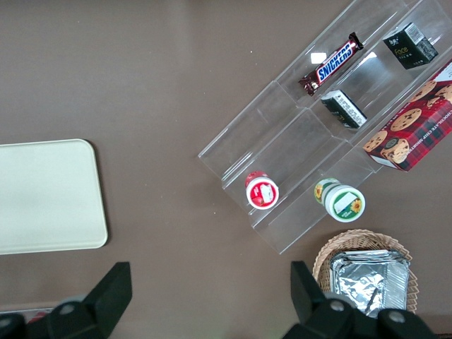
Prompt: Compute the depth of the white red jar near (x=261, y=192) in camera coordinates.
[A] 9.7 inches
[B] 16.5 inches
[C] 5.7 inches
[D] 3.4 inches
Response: B

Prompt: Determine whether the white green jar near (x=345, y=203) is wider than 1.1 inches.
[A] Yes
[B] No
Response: A

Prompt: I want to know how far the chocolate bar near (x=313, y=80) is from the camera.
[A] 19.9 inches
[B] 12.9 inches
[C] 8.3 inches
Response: A

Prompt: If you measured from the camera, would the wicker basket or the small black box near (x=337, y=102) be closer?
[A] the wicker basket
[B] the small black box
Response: B

